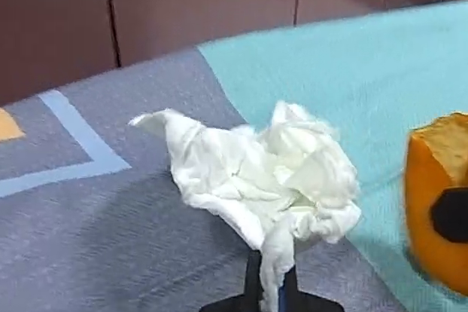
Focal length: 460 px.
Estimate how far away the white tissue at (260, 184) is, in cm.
14.2
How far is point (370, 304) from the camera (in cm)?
15.4
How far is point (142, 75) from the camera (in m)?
0.23
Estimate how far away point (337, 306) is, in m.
0.10
